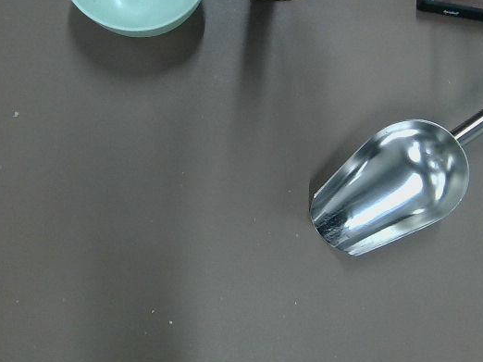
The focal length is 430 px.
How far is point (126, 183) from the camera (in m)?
0.41
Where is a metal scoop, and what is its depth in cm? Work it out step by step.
Position in the image: (402, 181)
Opposite edges: (410, 120), (452, 209)
Apparent size = sqrt((452 - 410)^2 + (209 - 120)^2) = 98 px
Real size: about 8.9 cm
Distance = focal length * real size / apparent size = 430 * 8.9 / 98 = 39.1 cm
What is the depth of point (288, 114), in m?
0.43
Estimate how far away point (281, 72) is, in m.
0.43
